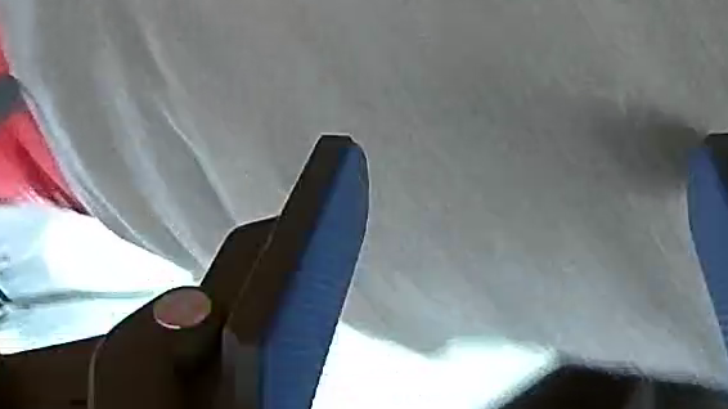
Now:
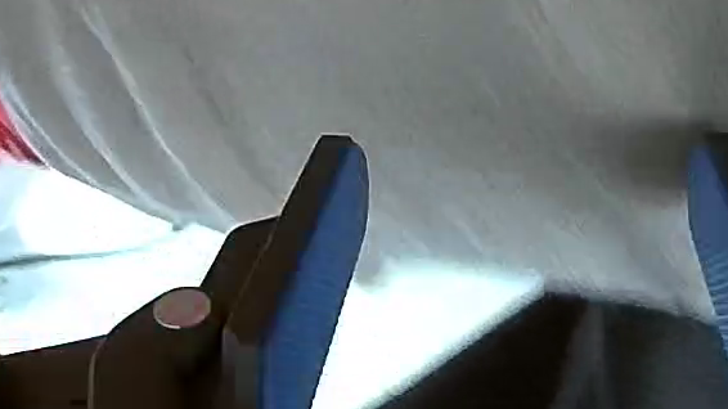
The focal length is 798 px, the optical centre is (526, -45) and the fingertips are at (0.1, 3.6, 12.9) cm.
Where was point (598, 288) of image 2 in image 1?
[637, 355]
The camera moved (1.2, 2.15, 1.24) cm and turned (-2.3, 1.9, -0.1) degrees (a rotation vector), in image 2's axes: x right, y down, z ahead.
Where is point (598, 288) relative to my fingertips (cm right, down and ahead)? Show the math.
In image 1: (637, 355)
Lens distortion: too large to triangulate
Estimated depth ≈ 15.9 cm
Right of the camera ≈ 1.5 cm
Down from the camera ≈ 7.1 cm
From the fingertips = (right, down, depth) - fingertips = (1.5, 7.1, 15.9) - (0.1, 3.6, 12.9) = (1.4, 3.5, 3.0) cm
Would the fingertips close on that exact spot? no
